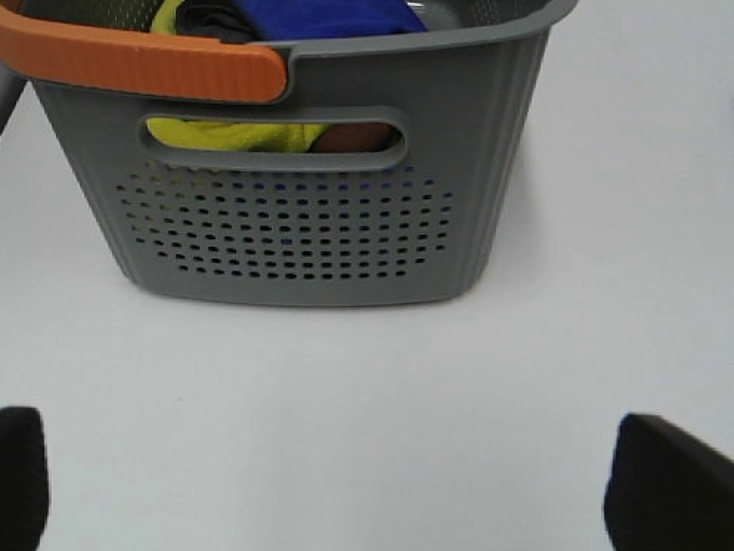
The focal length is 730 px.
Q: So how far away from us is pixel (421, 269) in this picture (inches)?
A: ~16.0in.
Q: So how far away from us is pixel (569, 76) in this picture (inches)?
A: ~22.8in.
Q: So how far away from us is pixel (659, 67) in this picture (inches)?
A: ~23.1in.
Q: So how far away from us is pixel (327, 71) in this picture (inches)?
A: ~11.6in.
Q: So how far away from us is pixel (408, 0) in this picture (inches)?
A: ~23.5in.
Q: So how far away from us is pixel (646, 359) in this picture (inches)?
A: ~16.3in.
